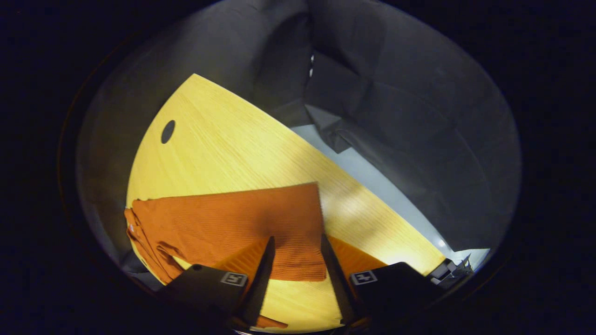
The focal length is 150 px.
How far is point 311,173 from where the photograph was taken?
5.49 inches

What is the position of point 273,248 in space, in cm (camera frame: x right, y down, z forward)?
(-2.5, 8.5, 12.6)

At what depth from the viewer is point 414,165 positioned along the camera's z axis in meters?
0.459

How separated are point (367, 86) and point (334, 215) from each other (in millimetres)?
431

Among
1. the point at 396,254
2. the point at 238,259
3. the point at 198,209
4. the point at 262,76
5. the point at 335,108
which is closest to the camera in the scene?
the point at 238,259

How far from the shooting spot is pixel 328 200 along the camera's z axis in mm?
134

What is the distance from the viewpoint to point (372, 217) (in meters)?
0.124

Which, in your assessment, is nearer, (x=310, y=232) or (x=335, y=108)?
(x=310, y=232)

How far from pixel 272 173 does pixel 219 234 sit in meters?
0.116

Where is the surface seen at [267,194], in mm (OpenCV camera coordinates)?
(-32, 26, 147)

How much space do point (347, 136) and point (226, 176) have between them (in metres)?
0.595

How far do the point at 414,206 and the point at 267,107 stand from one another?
92.0 centimetres

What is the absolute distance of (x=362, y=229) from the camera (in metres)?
0.125

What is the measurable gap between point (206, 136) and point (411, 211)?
913 millimetres

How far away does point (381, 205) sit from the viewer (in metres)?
0.122

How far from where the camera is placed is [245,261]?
8.6 cm

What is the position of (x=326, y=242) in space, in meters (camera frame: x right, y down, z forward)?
(0.024, 0.070, 0.116)

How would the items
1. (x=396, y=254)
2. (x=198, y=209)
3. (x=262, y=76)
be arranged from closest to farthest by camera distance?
(x=396, y=254) < (x=198, y=209) < (x=262, y=76)

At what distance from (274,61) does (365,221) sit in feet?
1.667

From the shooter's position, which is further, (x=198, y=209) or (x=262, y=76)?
(x=262, y=76)

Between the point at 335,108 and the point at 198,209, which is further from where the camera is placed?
the point at 335,108

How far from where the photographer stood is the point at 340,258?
8.7 centimetres

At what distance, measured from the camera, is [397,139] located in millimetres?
438
